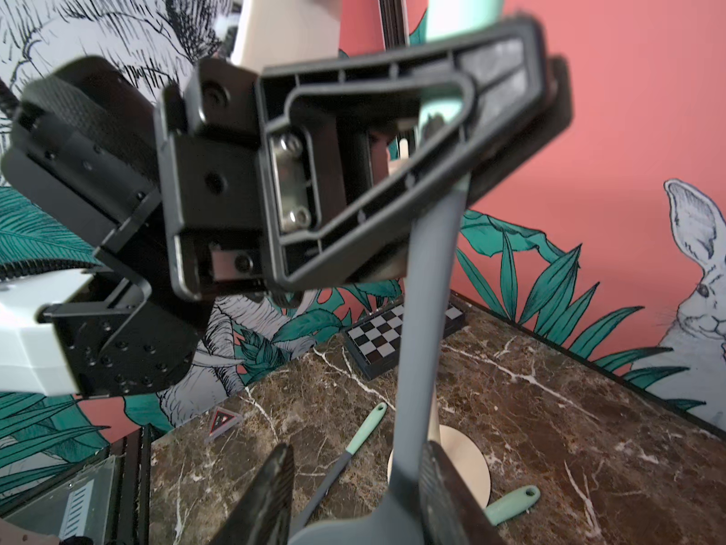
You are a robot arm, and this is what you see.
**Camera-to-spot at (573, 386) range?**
50.2 cm.

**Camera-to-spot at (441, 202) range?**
7.9 cm.

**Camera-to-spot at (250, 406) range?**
59.4 cm.

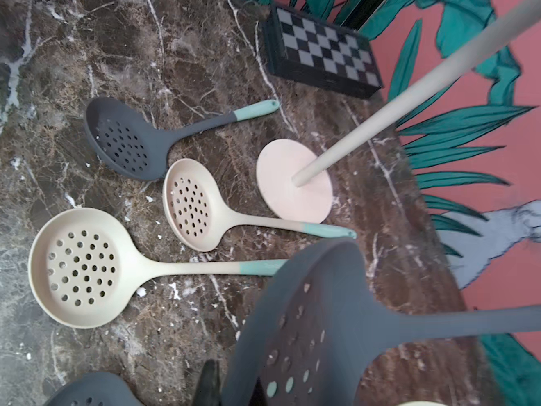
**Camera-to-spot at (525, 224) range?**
53.5 cm.

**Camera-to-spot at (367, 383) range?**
38.8 cm.

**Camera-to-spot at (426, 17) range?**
63.7 cm.

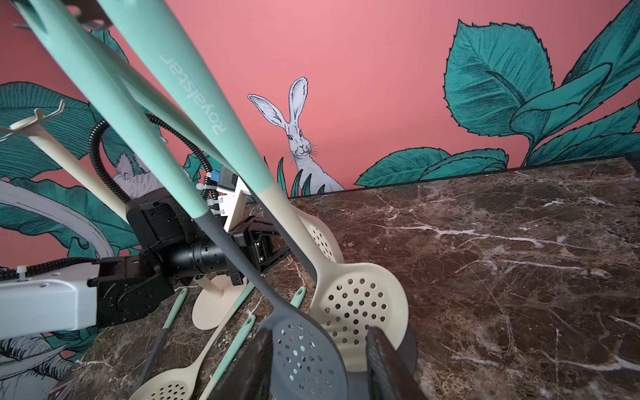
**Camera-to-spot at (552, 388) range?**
23.8 cm.

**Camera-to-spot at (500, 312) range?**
30.3 cm.

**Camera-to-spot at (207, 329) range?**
46.1 cm.

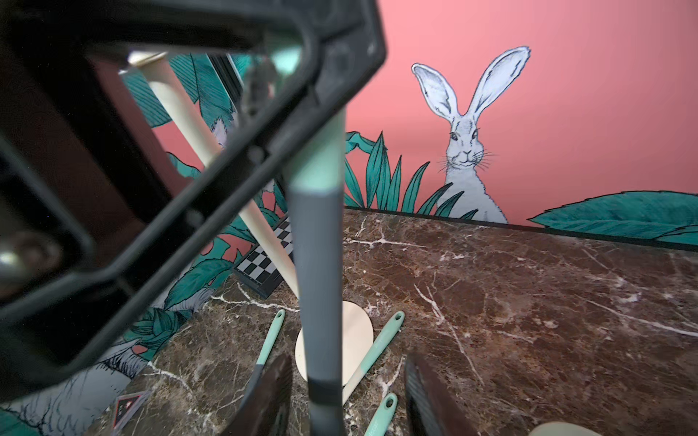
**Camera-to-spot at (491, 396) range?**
30.4 cm.

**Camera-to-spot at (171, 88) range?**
17.3 cm.

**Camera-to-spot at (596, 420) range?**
26.3 cm.

